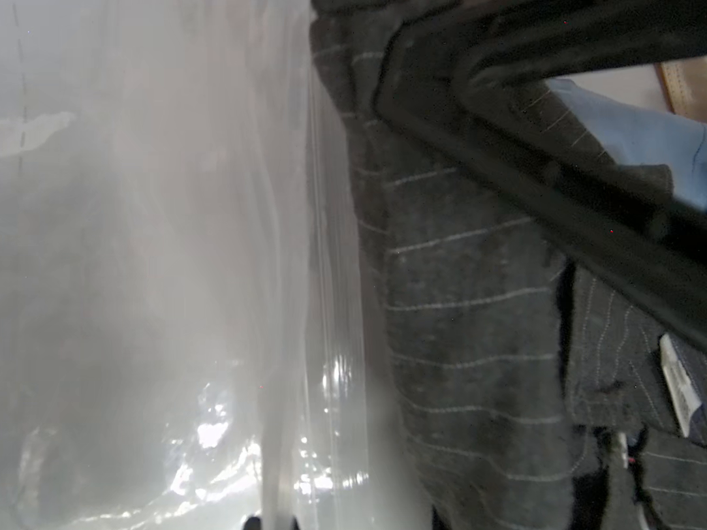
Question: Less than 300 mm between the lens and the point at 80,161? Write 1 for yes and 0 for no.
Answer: 1

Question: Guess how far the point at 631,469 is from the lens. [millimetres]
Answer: 168 mm

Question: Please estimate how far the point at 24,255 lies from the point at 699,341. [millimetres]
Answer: 156 mm

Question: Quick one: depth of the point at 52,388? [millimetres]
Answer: 116 mm

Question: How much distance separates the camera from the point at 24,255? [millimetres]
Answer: 117 mm

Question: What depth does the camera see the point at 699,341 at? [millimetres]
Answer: 77 mm

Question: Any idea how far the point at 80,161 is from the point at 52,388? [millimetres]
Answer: 68 mm

